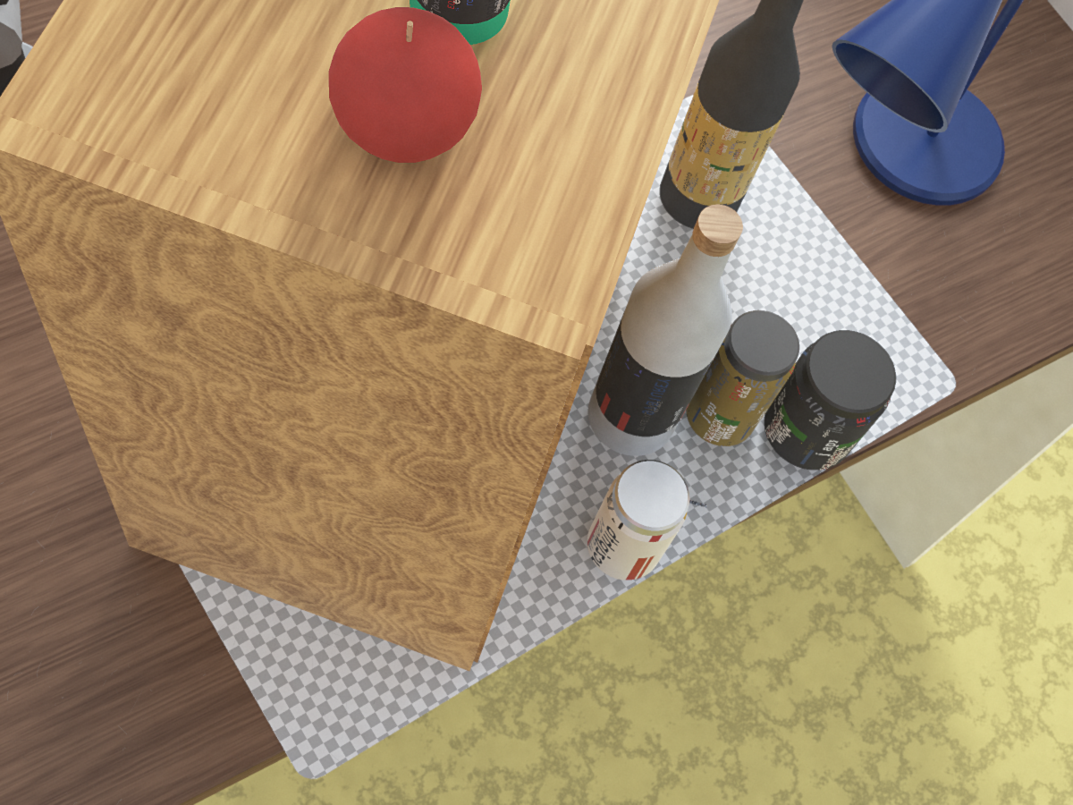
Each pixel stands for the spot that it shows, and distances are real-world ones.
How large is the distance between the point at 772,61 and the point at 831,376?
0.249 meters

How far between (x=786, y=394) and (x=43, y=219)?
65.4 centimetres

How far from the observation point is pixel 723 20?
1.387 meters

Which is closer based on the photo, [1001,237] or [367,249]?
[367,249]

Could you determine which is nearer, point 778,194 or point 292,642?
point 292,642

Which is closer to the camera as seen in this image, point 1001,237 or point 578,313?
point 578,313

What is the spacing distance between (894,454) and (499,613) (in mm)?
1135

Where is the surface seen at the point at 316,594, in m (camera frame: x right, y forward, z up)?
(-0.162, 1.029, -0.141)

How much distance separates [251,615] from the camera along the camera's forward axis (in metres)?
1.070

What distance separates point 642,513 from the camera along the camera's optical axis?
102.2 centimetres

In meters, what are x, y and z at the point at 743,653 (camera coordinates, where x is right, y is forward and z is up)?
(0.311, 2.098, -0.376)

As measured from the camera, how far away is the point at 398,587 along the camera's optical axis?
95.2 cm

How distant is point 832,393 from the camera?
1.087 meters

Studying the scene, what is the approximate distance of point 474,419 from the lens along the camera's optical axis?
2.243 ft

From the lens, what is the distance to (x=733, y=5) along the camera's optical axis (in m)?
1.397

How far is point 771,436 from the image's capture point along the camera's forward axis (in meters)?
1.179

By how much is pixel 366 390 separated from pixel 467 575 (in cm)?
22.6

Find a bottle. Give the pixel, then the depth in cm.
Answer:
(666,341), 99.8 cm
